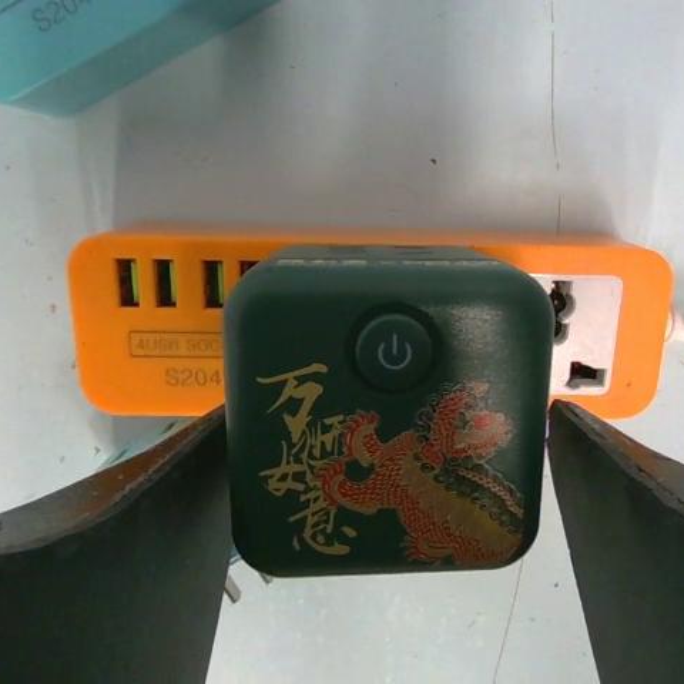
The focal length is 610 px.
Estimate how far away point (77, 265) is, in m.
0.154
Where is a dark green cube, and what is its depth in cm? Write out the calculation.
Position in the image: (392, 338)
Opposite edges: (227, 410), (545, 410)
Apparent span = 545 − 227 = 318 px
Physical span ≈ 5.3 cm
Distance = focal length × physical span ÷ apparent span = 610 × 5.3 ÷ 318 = 10.2 cm
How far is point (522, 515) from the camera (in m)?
0.105
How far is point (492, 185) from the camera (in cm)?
18.6
